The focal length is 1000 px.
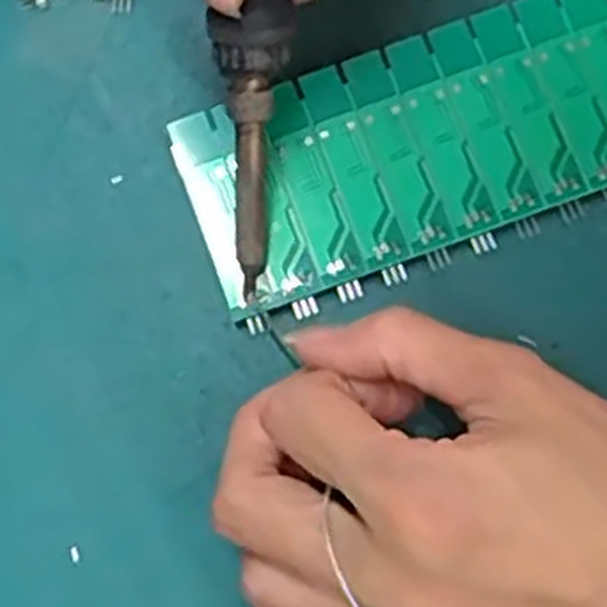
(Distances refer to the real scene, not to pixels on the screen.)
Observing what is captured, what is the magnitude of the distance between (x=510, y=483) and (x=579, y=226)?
0.10 metres

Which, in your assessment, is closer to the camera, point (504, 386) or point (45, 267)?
point (504, 386)

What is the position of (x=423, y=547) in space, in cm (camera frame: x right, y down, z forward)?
(2.5, 5.1, 21.5)

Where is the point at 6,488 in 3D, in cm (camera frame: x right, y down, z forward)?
(-8.3, 5.2, 28.2)

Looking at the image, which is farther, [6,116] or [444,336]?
[6,116]

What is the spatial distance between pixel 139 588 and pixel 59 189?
121 millimetres

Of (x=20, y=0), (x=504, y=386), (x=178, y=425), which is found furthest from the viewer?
(x=20, y=0)

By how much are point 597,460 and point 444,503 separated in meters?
0.04

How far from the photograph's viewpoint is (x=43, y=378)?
0.29 m

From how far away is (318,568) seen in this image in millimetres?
235

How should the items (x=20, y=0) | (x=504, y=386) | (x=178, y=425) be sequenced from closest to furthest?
(x=504, y=386), (x=178, y=425), (x=20, y=0)

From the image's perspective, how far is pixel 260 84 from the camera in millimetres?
256

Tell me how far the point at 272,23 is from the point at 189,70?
7.7cm

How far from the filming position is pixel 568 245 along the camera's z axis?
11.65 inches

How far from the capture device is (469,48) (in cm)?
30.0

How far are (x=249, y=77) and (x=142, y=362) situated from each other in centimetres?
9.1

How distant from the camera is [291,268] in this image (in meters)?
0.29

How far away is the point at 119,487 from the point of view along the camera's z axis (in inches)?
11.23

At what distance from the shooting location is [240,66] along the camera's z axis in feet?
0.82

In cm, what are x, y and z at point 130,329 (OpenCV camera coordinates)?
(-5.1, 0.7, 29.4)

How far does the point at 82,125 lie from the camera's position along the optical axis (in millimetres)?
314

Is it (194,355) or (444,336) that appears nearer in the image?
(444,336)

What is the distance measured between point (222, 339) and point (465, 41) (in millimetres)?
116
